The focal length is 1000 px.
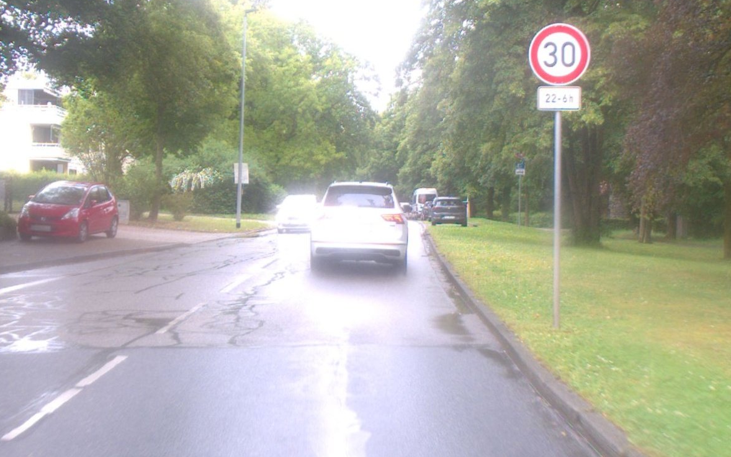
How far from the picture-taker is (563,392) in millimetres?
7309

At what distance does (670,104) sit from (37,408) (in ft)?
43.9

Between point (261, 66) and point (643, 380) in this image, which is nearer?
point (643, 380)

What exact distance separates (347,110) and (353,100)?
800 millimetres

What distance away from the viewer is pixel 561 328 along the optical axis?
392 inches

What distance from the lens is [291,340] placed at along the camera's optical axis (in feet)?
32.2

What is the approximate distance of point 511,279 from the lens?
592 inches

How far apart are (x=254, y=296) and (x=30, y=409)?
25.3ft

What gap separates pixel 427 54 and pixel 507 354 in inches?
964

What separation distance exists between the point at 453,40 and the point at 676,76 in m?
14.4

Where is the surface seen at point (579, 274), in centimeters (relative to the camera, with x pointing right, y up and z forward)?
(347, -71, 1660)

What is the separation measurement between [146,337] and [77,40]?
18059mm

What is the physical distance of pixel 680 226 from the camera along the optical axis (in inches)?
2251

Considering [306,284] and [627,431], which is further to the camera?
[306,284]

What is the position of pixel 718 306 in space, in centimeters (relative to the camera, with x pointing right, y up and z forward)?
(431, -90, 1258)

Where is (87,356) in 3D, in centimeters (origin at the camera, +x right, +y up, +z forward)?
(-239, -105, 856)

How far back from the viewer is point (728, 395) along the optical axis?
21.9 ft

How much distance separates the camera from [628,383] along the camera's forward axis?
285 inches

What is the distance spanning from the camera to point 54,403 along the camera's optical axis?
6716 millimetres

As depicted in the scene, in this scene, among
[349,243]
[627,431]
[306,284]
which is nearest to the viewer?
[627,431]

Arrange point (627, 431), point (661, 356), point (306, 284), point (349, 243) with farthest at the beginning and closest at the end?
point (349, 243) > point (306, 284) > point (661, 356) > point (627, 431)

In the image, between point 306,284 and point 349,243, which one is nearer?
point 306,284

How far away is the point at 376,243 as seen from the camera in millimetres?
17567
